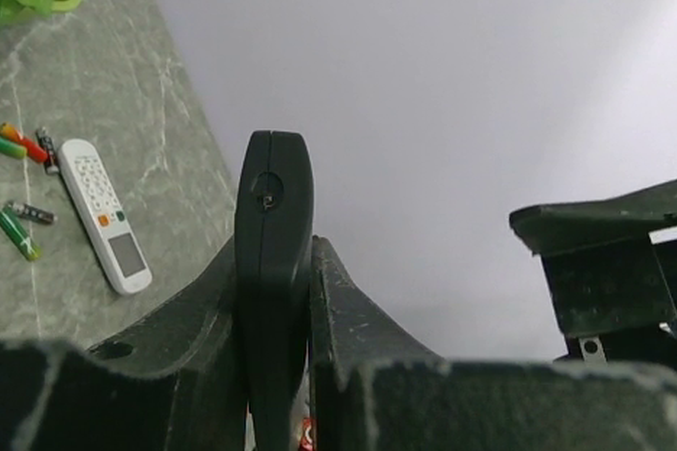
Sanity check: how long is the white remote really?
Roughly 14.4 centimeters.

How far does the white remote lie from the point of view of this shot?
Roughly 48.6 centimeters.

